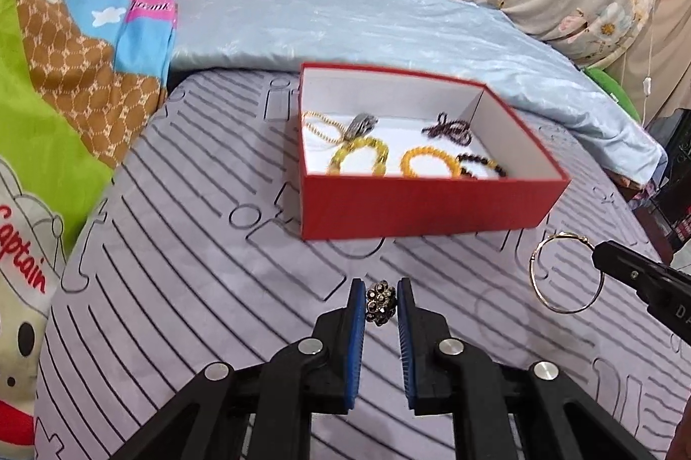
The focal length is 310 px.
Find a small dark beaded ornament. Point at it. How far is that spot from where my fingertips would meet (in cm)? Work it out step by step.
Where the fingertips would meet: pixel (379, 287), depth ≈ 13.1 cm
Small dark beaded ornament: pixel (381, 303), depth ≈ 12.4 cm
Ahead = object depth - fingertip depth = 12.4 - 13.1 = -0.7 cm
Right of the fingertips ≈ 0.1 cm
Down from the fingertips ≈ 0.5 cm
Total distance = √(ahead² + right² + down²) = √((-0.7)² + 0.1² + 0.5²) = 0.9 cm
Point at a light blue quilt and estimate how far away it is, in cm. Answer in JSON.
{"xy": [380, 26], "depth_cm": 54.7}
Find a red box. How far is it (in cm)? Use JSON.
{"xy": [430, 202], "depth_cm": 21.6}
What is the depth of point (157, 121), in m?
0.278
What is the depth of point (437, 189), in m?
0.207
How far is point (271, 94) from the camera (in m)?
0.353
